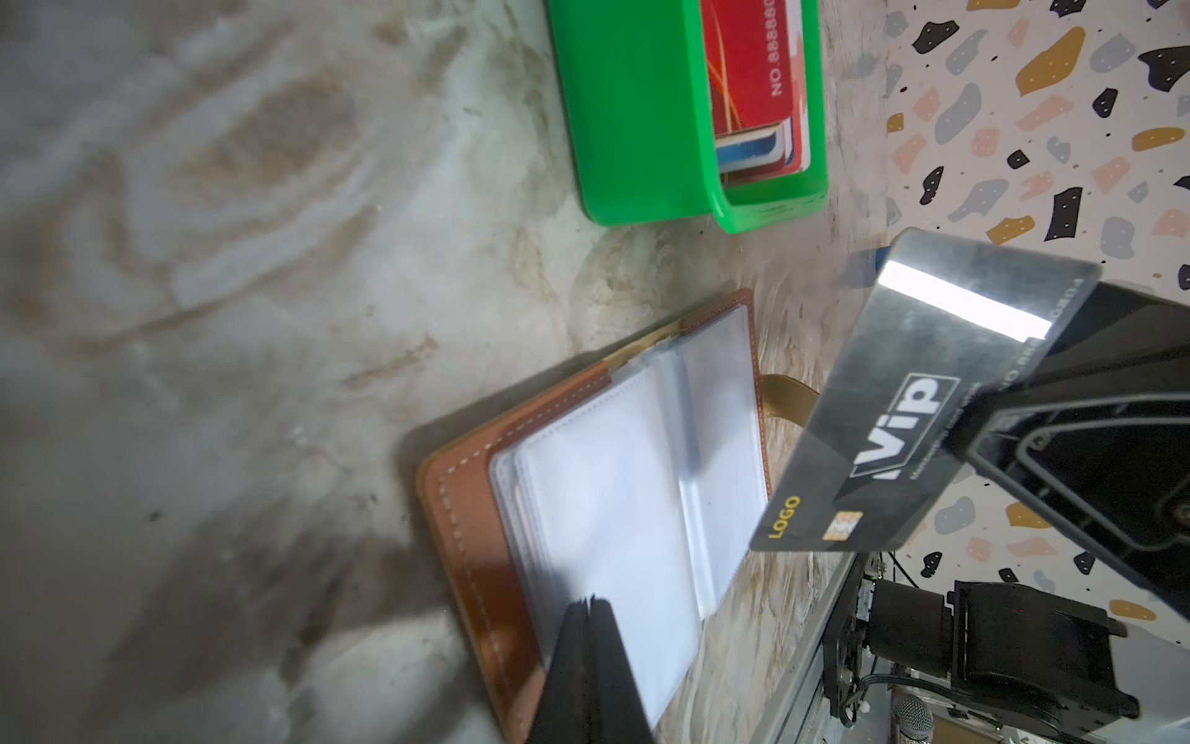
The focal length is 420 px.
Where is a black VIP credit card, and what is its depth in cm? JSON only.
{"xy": [969, 308], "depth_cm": 9.1}
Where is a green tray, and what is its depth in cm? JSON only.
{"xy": [630, 44], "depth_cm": 8.5}
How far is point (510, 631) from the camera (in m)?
0.09
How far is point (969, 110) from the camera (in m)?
0.52
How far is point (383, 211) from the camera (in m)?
0.07
